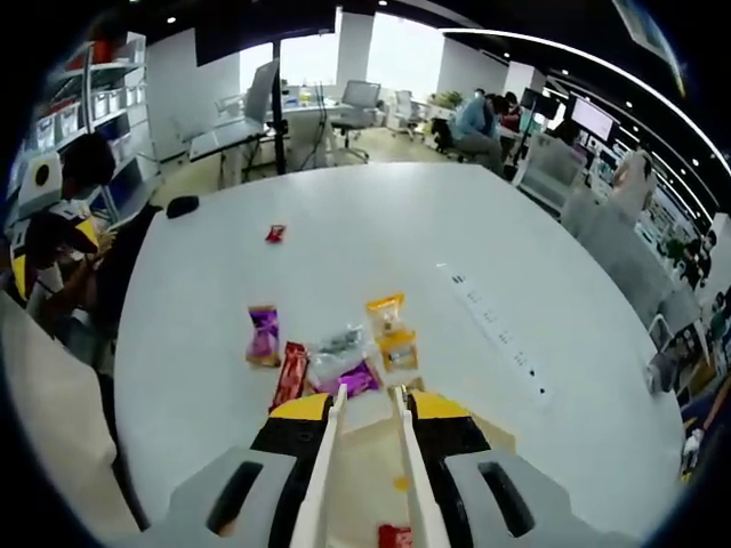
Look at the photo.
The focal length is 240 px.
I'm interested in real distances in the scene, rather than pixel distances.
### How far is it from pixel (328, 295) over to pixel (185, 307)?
230 mm

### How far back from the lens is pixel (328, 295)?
341 mm

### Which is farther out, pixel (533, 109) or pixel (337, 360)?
pixel (533, 109)

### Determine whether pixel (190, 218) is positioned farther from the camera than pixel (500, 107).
no

